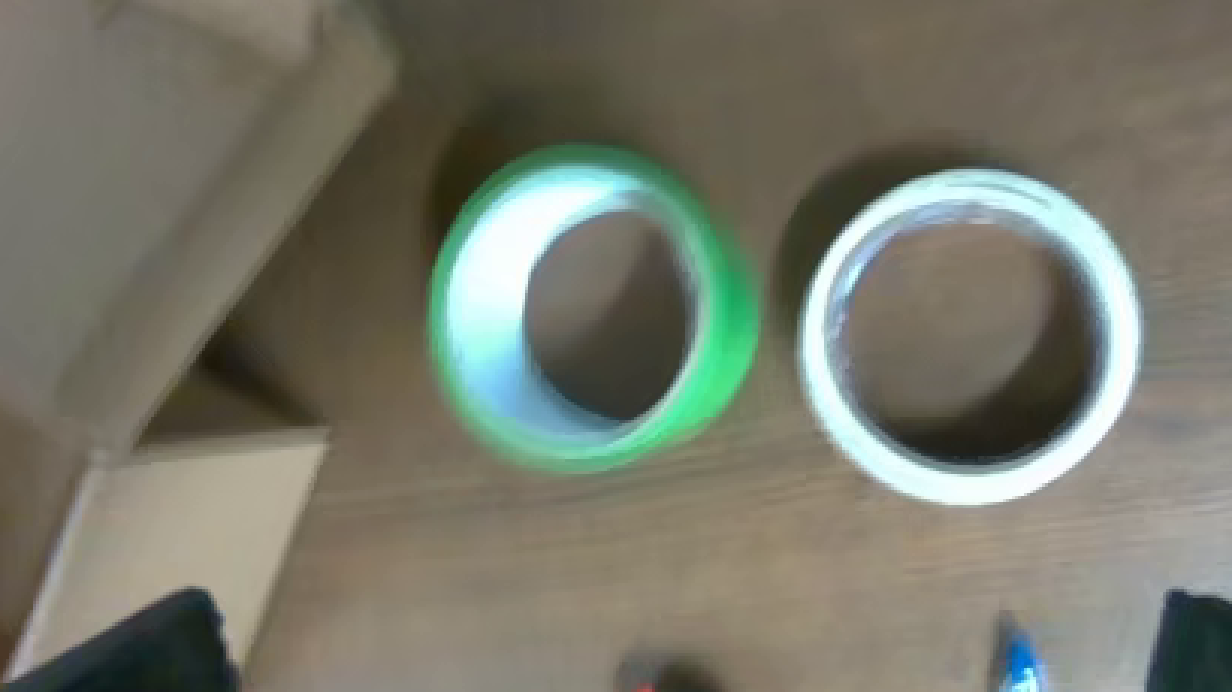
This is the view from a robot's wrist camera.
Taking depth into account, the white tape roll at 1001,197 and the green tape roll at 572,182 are 13 cm apart.
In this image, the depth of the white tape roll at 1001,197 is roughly 28 cm.
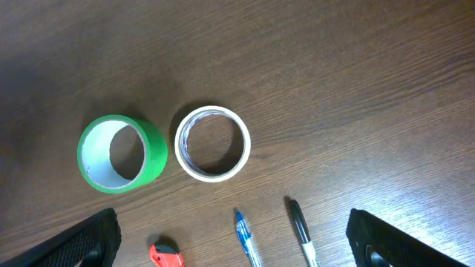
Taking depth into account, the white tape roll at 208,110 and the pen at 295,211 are 16 cm apart.
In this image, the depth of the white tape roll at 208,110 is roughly 29 cm.
